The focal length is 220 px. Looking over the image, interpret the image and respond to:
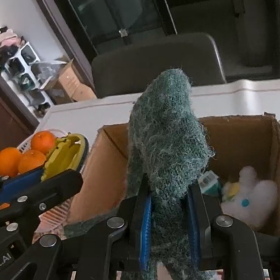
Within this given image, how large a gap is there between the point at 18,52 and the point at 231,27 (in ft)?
6.689

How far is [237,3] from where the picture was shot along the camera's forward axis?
116.0 centimetres

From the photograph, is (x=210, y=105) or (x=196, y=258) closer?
(x=196, y=258)

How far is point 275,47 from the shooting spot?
4.070 ft

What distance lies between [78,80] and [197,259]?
6.076 feet

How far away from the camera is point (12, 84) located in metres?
1.704

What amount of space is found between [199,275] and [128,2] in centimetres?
150.0

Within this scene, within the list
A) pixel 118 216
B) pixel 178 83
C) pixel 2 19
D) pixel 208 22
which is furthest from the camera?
pixel 208 22

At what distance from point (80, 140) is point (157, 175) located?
0.087 m

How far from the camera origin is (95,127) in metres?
0.584

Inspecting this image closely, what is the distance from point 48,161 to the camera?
0.153 m

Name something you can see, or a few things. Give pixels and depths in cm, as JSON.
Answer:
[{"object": "yellow toy", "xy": [65, 154], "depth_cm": 16.1}, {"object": "white plush toy", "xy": [255, 198], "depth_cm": 21.9}]

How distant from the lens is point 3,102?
1783 mm

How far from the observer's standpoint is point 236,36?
5.989ft

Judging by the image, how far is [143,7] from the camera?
49.39 inches

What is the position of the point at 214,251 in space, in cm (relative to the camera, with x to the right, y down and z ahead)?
(2.4, 3.9, 6.7)

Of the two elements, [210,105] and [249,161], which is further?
[210,105]

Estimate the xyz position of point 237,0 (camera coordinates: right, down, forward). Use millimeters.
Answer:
(619, -907, 1138)
